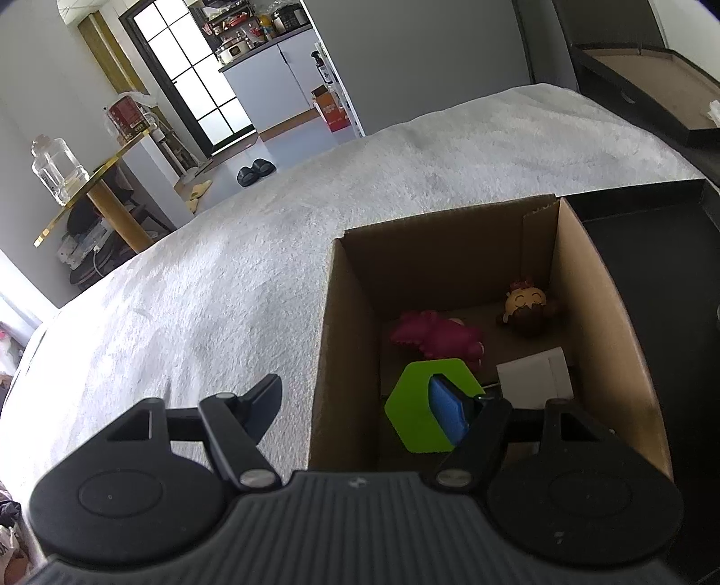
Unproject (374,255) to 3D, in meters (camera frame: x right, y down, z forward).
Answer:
(0.013, -0.027, 0.210)

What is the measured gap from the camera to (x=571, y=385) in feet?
0.568

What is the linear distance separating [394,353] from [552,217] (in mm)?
142

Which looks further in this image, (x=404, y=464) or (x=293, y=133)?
(x=293, y=133)

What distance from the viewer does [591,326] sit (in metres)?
0.145

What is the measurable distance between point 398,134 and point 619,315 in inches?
19.58

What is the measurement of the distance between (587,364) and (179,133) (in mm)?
3285

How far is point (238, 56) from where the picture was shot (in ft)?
5.981

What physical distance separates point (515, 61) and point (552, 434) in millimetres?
1657

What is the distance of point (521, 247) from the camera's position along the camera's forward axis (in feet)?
0.631

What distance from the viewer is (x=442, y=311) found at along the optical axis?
0.241 meters

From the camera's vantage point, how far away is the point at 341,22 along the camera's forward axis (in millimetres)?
978

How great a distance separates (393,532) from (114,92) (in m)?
3.346

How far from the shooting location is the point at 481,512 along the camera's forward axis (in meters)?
0.048

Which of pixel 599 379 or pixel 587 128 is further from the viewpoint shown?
pixel 587 128

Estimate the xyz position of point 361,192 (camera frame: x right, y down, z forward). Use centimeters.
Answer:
(0.9, -14.4, 44.0)

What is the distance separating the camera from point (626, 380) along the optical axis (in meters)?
0.108

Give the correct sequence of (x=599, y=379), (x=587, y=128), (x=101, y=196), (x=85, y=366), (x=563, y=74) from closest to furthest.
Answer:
1. (x=599, y=379)
2. (x=587, y=128)
3. (x=85, y=366)
4. (x=101, y=196)
5. (x=563, y=74)

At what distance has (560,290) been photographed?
0.616 ft

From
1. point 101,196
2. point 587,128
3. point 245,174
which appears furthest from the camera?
point 245,174

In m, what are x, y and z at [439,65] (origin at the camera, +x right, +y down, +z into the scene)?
(0.361, -0.988, 1.134)

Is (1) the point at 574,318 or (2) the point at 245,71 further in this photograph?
(2) the point at 245,71

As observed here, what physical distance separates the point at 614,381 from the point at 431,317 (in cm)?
12.0
